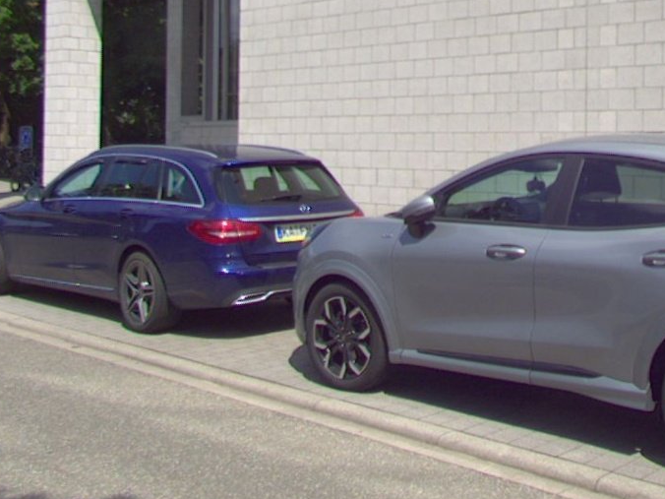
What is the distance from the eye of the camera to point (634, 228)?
4593 millimetres

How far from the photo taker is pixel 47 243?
9.43 metres

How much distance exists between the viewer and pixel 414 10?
1072cm

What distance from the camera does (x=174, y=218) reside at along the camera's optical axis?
7.89 metres

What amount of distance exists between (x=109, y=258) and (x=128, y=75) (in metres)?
30.1

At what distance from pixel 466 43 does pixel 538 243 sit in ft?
18.4

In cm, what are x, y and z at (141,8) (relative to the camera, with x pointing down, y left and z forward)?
(-871, 694, 3731)

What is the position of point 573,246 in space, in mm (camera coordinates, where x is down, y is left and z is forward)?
(-3, -1200, 4814)

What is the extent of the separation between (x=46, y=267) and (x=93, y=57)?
28.5 ft

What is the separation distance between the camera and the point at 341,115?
11774 mm

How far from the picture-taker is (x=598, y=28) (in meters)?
8.90

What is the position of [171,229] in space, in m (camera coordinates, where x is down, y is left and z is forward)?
(-0.17, 1.17, 7.75)

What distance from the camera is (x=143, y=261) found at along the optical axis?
810 centimetres

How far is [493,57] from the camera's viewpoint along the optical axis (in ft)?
32.5

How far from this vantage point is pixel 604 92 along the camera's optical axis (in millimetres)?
8895

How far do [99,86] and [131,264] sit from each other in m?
9.89

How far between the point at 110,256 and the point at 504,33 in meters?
4.31
